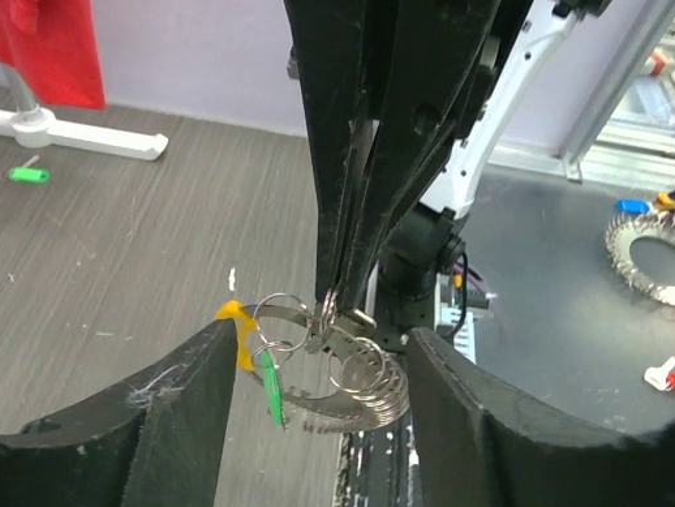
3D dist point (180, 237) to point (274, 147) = 209 mm.
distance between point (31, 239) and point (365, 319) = 558 mm.
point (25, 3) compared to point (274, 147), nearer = Point (25, 3).
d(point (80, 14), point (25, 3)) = 52 mm.
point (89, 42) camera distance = 524 mm.
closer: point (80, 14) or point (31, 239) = Point (80, 14).
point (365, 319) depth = 184 mm.
